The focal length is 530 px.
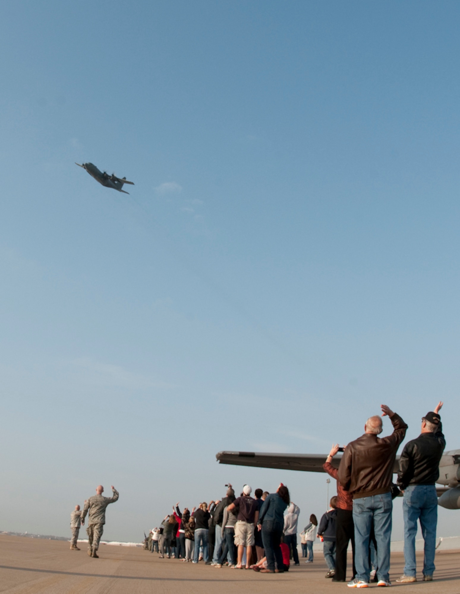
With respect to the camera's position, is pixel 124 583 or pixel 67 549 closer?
pixel 124 583

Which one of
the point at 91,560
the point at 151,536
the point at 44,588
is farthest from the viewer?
the point at 151,536

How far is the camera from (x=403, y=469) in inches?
285

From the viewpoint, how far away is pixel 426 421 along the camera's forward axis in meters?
7.51

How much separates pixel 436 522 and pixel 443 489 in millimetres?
13281

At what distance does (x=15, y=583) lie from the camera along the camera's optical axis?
6.54 metres

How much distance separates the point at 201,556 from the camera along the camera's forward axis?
20672mm

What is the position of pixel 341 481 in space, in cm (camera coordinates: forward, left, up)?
(682, -144, -237)

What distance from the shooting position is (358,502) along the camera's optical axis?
6711 mm

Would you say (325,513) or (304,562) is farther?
(304,562)

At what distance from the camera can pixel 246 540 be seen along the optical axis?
1226 centimetres

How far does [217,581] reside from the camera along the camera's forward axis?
8.25 metres

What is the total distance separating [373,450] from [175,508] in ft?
48.9

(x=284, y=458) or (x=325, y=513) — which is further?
(x=284, y=458)

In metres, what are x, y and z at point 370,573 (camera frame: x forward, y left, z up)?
(8.04, -2.13, -4.19)

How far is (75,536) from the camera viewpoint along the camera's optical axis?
73.4 feet

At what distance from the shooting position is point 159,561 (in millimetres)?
16438

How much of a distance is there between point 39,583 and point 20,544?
61.9ft

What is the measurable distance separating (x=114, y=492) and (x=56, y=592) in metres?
10.5

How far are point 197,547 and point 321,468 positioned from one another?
5.20 metres

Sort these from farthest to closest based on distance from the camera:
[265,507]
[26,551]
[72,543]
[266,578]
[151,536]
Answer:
[151,536] > [72,543] > [26,551] > [265,507] > [266,578]

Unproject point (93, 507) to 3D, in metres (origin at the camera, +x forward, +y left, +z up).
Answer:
(15.62, 4.01, -6.19)

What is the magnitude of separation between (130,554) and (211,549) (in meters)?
7.43
